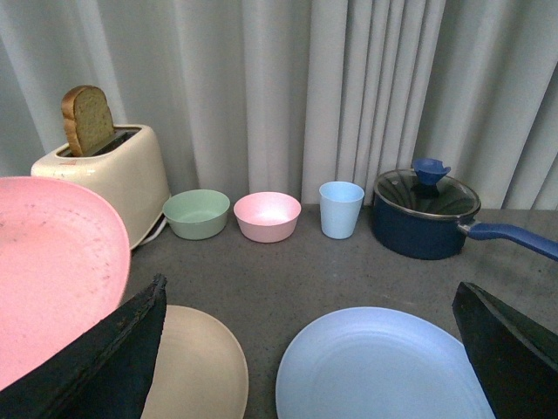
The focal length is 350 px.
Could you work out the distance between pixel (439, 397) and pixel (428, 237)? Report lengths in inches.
Around 9.7 inches.
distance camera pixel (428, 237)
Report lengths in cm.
53.5 centimeters or so.
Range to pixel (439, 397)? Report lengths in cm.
The camera is 35.4 centimeters from pixel (439, 397).
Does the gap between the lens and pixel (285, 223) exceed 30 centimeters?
Yep.
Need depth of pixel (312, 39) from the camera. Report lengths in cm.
I'd estimate 55.4 centimeters.
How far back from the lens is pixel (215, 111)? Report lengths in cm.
The camera is 62.9 centimeters from pixel (215, 111).
